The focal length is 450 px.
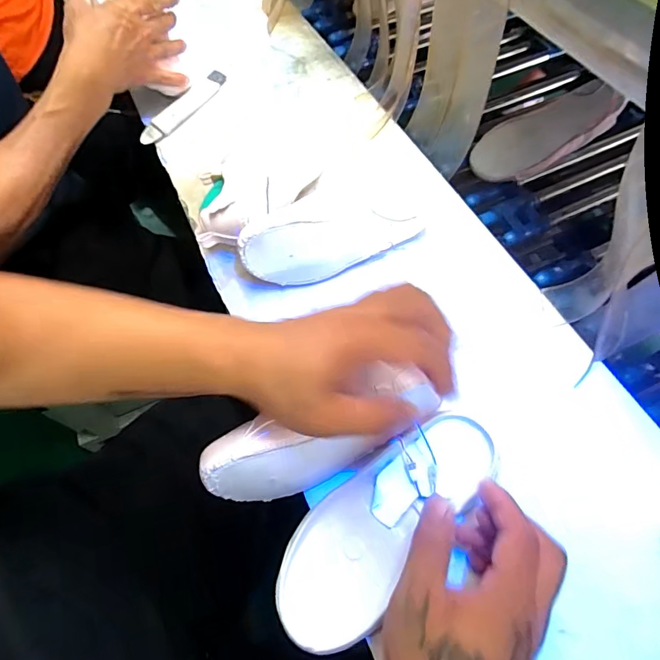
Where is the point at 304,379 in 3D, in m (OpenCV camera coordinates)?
(-0.015, 0.029, 0.268)

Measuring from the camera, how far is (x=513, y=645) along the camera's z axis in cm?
24.1

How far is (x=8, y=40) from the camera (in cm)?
99.6

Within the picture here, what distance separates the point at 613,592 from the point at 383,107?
1.870 ft

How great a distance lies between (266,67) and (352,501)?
24.61 inches

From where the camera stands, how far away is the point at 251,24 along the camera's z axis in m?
0.729

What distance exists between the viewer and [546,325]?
436 mm

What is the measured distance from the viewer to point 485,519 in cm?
30.7

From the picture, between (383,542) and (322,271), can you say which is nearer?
(383,542)

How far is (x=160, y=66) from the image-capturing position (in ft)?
1.915

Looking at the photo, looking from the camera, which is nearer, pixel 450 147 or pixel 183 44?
pixel 450 147

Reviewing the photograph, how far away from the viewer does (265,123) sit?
0.621 metres

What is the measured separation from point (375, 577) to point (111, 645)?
21.1 centimetres

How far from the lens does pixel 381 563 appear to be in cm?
33.1

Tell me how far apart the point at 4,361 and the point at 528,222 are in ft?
1.800

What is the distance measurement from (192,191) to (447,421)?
1.302ft

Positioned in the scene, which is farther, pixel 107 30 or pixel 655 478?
pixel 107 30

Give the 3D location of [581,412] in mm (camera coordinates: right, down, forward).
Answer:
(221, 72, 400)

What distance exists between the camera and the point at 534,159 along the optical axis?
1.884ft

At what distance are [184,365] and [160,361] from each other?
0.015m

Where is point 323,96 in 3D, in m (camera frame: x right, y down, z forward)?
(-0.009, -0.331, 0.643)

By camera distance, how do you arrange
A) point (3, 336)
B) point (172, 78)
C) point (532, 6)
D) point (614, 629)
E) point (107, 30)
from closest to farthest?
point (3, 336) → point (614, 629) → point (532, 6) → point (107, 30) → point (172, 78)

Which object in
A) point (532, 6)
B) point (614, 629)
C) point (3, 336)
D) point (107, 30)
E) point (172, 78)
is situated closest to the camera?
point (3, 336)
